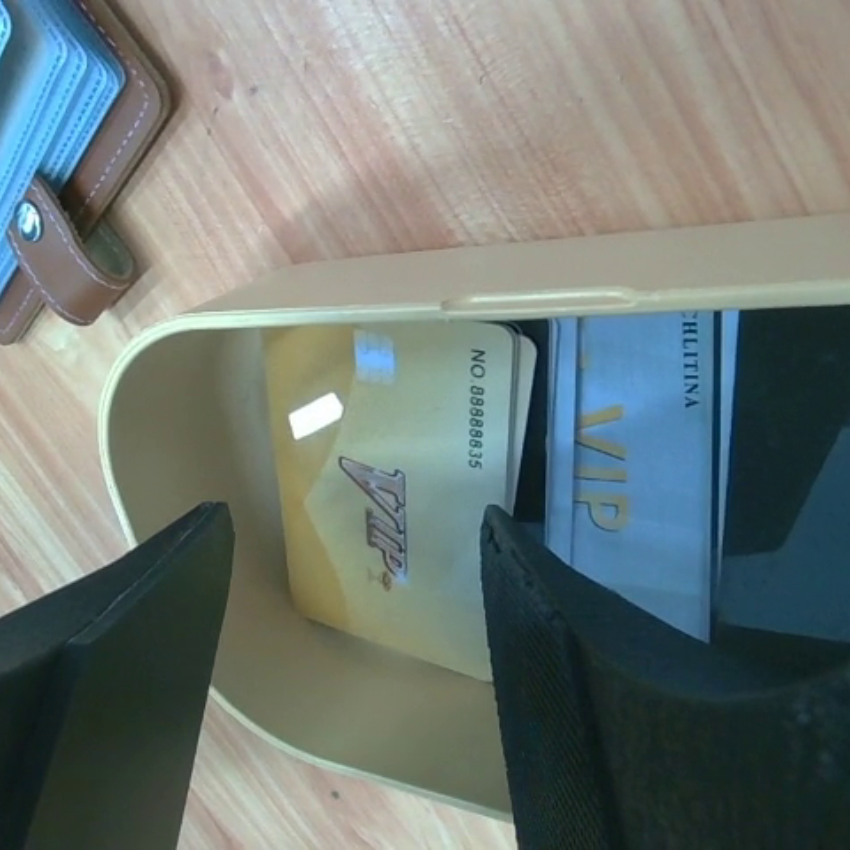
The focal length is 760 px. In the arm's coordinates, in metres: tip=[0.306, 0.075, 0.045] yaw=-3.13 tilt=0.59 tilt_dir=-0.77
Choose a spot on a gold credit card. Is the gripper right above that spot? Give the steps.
Gold credit card: pixel (394, 397)
Going straight down, the gripper lands at: (379, 487)
Gap right in the picture ~ 0.003 m
Gap up in the picture ~ 0.022 m
Picture right, in the arm's axes = (cos(yaw), sin(yaw)) = (cos(-3.13), sin(-3.13)) = (-1.000, -0.012)
Picture up, in the arm's axes = (-sin(yaw), cos(yaw)) = (0.012, -1.000)
Move = gap right * picture right + gap up * picture up = 0.003 * (-1.000, -0.012) + 0.022 * (0.012, -1.000) = (-0.003, -0.022) m
Goal = tip + move = (0.306, 0.075) + (-0.003, -0.022) = (0.303, 0.053) m
Distance to move = sqrt((-0.003)**2 + (-0.022)**2) = 0.022 m
Lined up (within 0.02 m)? 0.022 >= 0.02, so no
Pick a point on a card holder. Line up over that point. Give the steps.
Card holder: pixel (75, 264)
Going straight down, the gripper lands at: (379, 487)
Gap right in the picture ~ -0.080 m
Gap up in the picture ~ 0.038 m
Picture right, in the arm's axes = (cos(yaw), sin(yaw)) = (cos(-3.13), sin(-3.13)) = (-1.000, -0.012)
Picture up, in the arm's axes = (-sin(yaw), cos(yaw)) = (0.012, -1.000)
Move = gap right * picture right + gap up * picture up = -0.080 * (-1.000, -0.012) + 0.038 * (0.012, -1.000) = (0.080, -0.037) m
Goal = tip + move = (0.306, 0.075) + (0.080, -0.037) = (0.386, 0.038) m
Distance to move = sqrt(0.080**2 + (-0.037)**2) = 0.088 m
Lined up already (within 0.02 m)? 0.088 >= 0.02, so no
